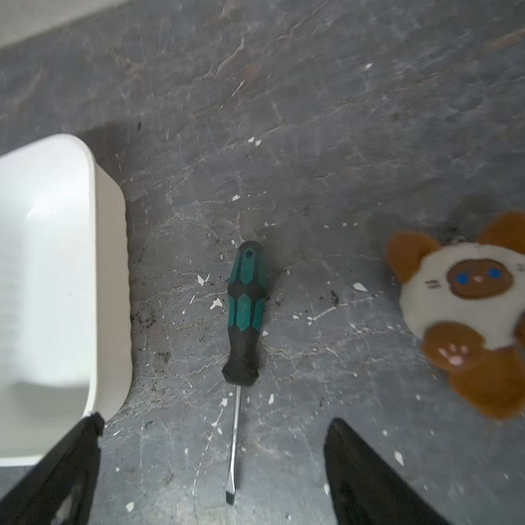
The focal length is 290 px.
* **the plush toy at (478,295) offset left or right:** right: 5.6 inches
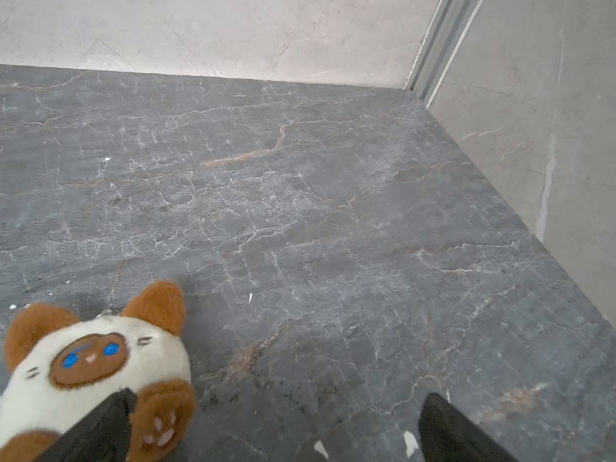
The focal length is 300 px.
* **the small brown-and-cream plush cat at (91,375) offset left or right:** left: 3.1 inches
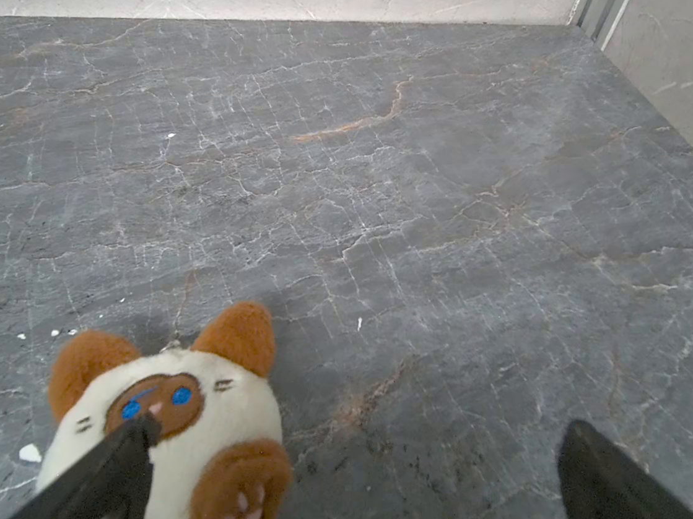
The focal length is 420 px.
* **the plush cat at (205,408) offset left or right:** left: 2.1 inches
